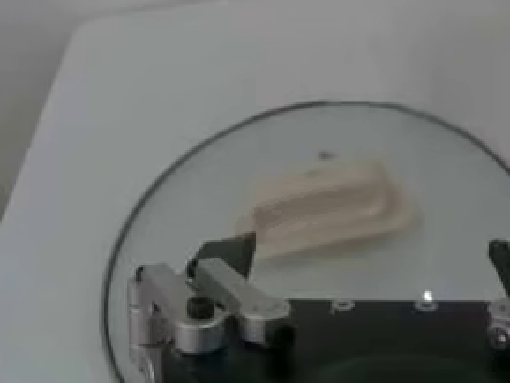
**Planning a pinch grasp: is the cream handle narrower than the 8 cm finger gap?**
Yes

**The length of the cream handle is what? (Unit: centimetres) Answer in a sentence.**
The longest side of the cream handle is approximately 10.2 cm.

